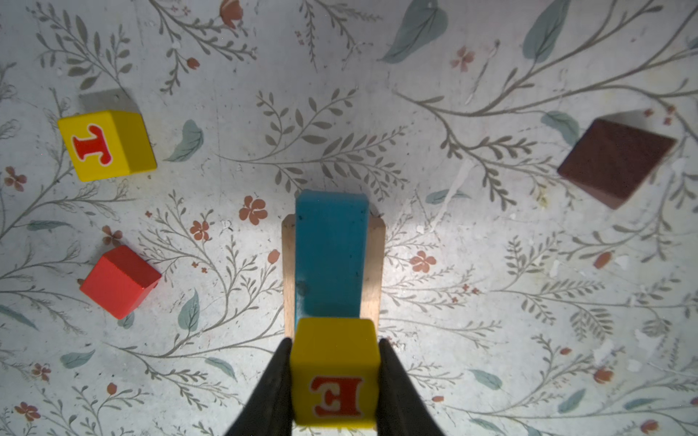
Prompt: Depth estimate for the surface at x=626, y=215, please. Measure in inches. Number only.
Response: 5.3

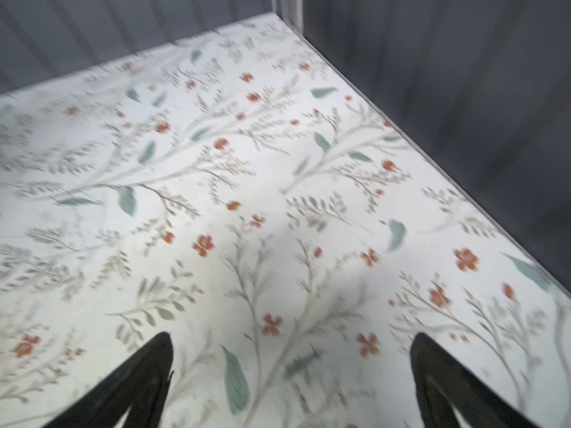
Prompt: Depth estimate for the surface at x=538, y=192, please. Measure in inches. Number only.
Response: 7.3

